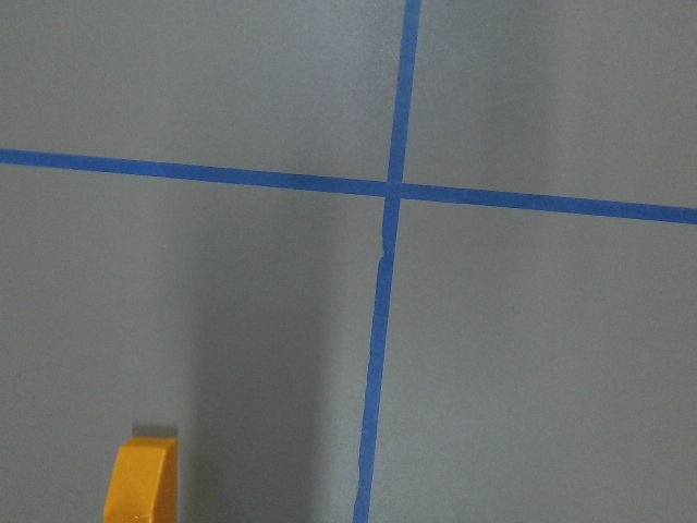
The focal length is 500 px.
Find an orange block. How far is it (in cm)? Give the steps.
Location: (142, 496)
Edge pixels: (111, 479), (176, 479)
Apparent span = 176 - 111 = 65 px
Physical span ~ 4.0 cm
Depth = focal length * physical span / apparent span = 500 * 4.0 / 65 = 30.8 cm
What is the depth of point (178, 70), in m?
0.34
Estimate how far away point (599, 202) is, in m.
0.32
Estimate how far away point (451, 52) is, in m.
0.33
